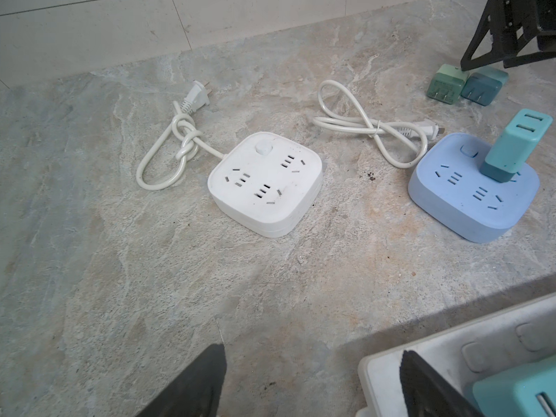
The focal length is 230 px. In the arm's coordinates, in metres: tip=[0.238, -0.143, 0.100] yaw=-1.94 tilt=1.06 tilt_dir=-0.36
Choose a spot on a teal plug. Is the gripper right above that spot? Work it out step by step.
Teal plug: at (515, 145)
Spot straight below the gripper: (312, 371)
Offset right in the image ≈ 0.170 m
Offset up in the image ≈ 0.143 m
Image right, in the arm's axes = (cos(yaw), sin(yaw)) = (cos(-1.94), sin(-1.94)) = (-0.361, -0.933)
Image up, in the arm's axes = (-sin(yaw), cos(yaw)) = (0.933, -0.361)
Move = offset right * image right + offset up * image up = 0.170 * (-0.361, -0.933) + 0.143 * (0.933, -0.361) = (0.072, -0.210) m
Goal = tip + move = (0.238, -0.143) + (0.072, -0.210) = (0.310, -0.353) m
Length of the move = sqrt(0.072^2 + (-0.210)^2) = 0.222 m
Lined up (within 0.02 m)? 0.222 >= 0.02, so no
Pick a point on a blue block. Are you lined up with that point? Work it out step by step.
Blue block: at (484, 82)
Spot straight below the gripper: (312, 371)
Offset right in the image ≈ 0.237 m
Offset up in the image ≈ 0.306 m
Image right, in the arm's axes = (cos(yaw), sin(yaw)) = (cos(-1.94), sin(-1.94)) = (-0.361, -0.933)
Image up, in the arm's axes = (-sin(yaw), cos(yaw)) = (0.933, -0.361)
Move = offset right * image right + offset up * image up = 0.237 * (-0.361, -0.933) + 0.306 * (0.933, -0.361) = (0.200, -0.332) m
Goal = tip + move = (0.238, -0.143) + (0.200, -0.332) = (0.438, -0.475) m
Length of the move = sqrt(0.200^2 + (-0.332)^2) = 0.388 m
Lined up (within 0.02 m)? 0.388 >= 0.02, so no
